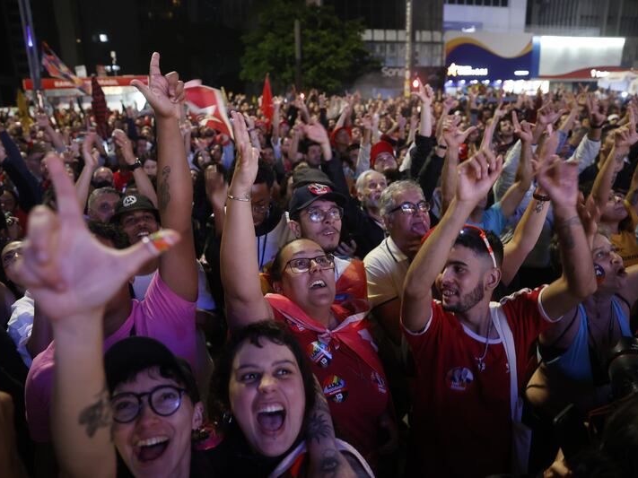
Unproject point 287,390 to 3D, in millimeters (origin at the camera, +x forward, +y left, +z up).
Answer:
(1627, 115, -551)

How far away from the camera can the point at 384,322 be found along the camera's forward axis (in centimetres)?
268

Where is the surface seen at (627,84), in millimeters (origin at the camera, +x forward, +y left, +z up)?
(21593, -14540, 7276)

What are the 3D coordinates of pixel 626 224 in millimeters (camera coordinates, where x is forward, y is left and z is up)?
(3674, -2467, 115)

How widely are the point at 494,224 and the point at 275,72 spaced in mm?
29551

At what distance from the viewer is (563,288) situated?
6.76 feet

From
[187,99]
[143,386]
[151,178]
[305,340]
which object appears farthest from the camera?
[187,99]

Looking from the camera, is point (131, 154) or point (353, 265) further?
point (131, 154)

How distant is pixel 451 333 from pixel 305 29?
1213 inches

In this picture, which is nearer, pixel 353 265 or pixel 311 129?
pixel 353 265

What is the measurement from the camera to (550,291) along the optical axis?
7.00 feet

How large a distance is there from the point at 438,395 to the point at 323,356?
572 millimetres

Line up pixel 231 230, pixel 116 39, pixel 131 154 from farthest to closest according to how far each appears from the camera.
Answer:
pixel 116 39
pixel 131 154
pixel 231 230

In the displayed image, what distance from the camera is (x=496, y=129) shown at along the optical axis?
31.9ft

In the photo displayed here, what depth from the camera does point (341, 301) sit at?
2738mm

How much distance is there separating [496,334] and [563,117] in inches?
421

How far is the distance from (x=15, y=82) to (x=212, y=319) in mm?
52580

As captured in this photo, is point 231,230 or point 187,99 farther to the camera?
point 187,99

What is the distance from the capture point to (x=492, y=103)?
67.1 feet

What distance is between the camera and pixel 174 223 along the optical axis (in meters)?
1.97

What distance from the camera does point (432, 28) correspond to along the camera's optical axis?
128 feet

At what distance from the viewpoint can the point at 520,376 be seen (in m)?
2.22

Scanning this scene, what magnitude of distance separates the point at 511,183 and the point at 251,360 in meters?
4.24
